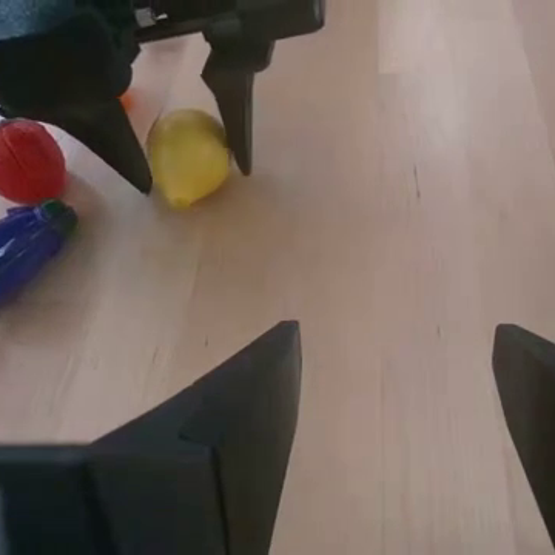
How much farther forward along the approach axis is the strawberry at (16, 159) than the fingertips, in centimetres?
17.9 centimetres.
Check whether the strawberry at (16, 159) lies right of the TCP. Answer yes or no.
No.
